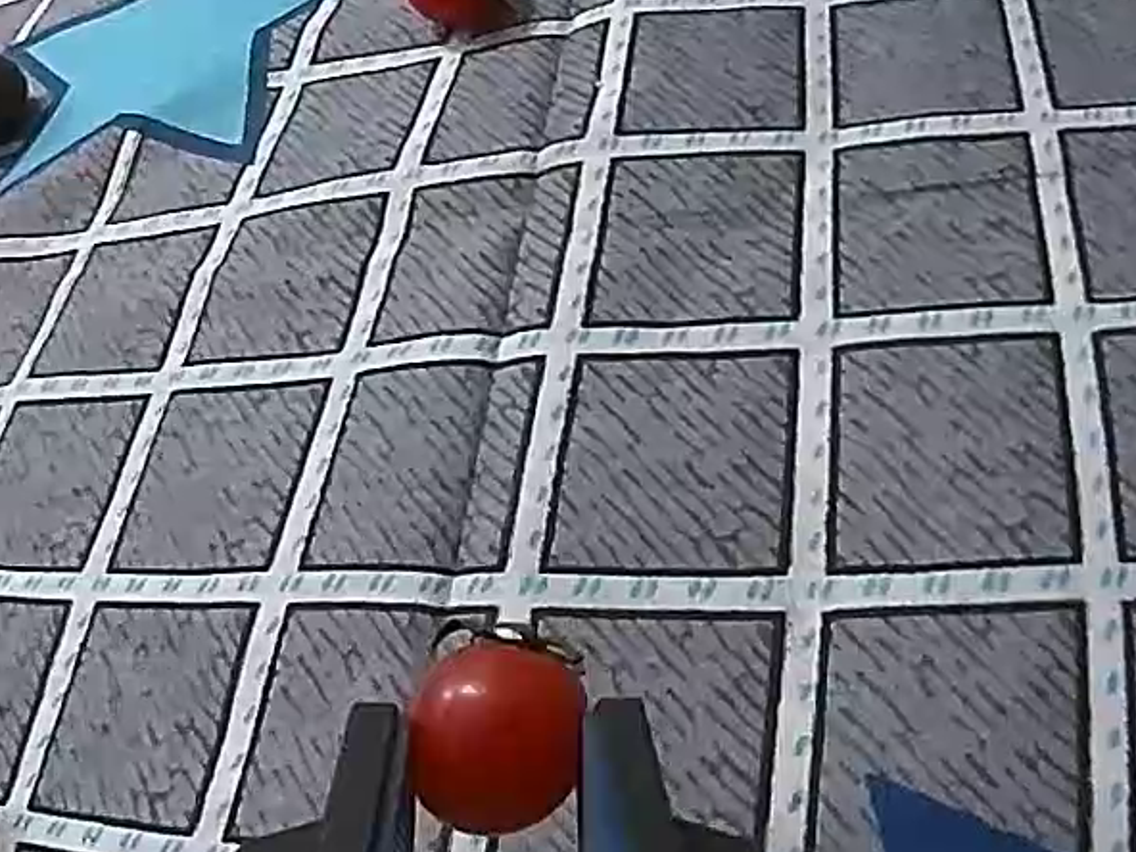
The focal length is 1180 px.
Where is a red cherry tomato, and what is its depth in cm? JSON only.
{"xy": [499, 730], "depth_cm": 11.3}
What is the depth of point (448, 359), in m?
0.191
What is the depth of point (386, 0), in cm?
26.4
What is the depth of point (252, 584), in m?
0.180
